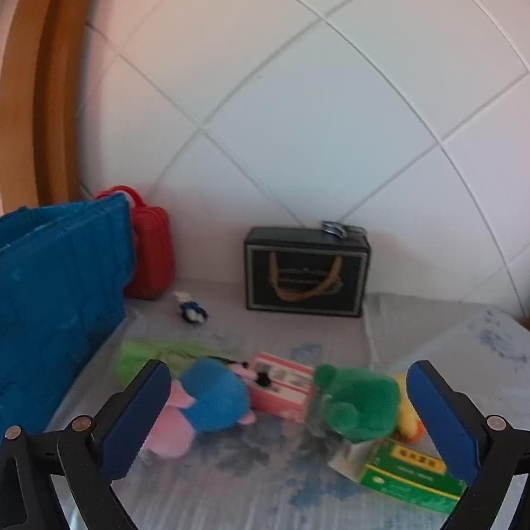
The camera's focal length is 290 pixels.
**Question:** Ignore everything else; how wide is the pink box at <283, 391>?
A. 8.7 centimeters
B. 4.2 centimeters
**Answer:** A. 8.7 centimeters

**Question:** Estimate the camera's range to the green frog plush.
A. 48.7 centimeters
B. 33.2 centimeters
**Answer:** B. 33.2 centimeters

**Question:** Length of the straight line joining the green box at <411, 474> and the black gift box at <306, 273>?
A. 44.3 centimeters
B. 87.0 centimeters
**Answer:** A. 44.3 centimeters

**Question:** What distance is there between the green frog plush at <357, 400> and the pink box at <283, 391>?
A. 11.7 centimeters
B. 24.5 centimeters
**Answer:** A. 11.7 centimeters

**Question:** In this picture, how far from the camera is the pink box at <283, 391>?
A. 78.3 centimeters
B. 40.0 centimeters
C. 153.5 centimeters
D. 300.9 centimeters
**Answer:** B. 40.0 centimeters

